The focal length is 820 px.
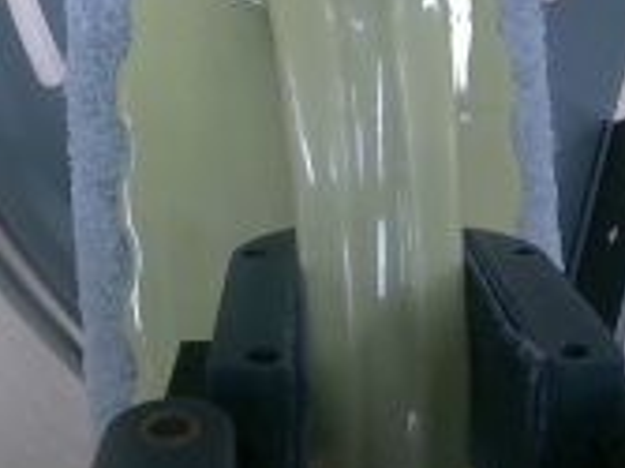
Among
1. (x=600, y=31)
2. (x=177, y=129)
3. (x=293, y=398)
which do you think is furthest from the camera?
(x=600, y=31)

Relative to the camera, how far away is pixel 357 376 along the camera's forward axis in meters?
0.093

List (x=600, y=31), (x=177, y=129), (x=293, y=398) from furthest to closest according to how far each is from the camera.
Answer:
(x=600, y=31)
(x=177, y=129)
(x=293, y=398)

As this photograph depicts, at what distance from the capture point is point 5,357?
213 mm

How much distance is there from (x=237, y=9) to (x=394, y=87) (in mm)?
26

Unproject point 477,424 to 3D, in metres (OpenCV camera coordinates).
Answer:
(0.019, 0.022, 0.093)

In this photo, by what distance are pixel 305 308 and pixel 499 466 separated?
27mm

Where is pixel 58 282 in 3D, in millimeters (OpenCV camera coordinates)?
(-67, 13, 213)

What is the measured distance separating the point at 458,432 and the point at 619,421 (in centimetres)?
2.5

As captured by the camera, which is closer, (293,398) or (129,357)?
(293,398)

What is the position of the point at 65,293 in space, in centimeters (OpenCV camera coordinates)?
(-6.5, 1.6, 21.3)

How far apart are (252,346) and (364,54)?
3.8cm

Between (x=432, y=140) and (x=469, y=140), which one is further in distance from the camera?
(x=469, y=140)

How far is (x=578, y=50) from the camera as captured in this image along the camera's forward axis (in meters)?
0.223

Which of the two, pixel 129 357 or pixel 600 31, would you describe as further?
pixel 600 31

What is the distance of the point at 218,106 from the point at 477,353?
4.7 centimetres

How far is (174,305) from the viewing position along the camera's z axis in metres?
0.119

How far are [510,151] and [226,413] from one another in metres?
0.074

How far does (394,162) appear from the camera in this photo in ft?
0.309

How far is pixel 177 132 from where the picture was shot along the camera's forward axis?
11.3cm

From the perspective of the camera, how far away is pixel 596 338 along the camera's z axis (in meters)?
0.078

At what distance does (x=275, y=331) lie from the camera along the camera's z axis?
0.080m

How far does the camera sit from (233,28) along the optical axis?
10.7cm
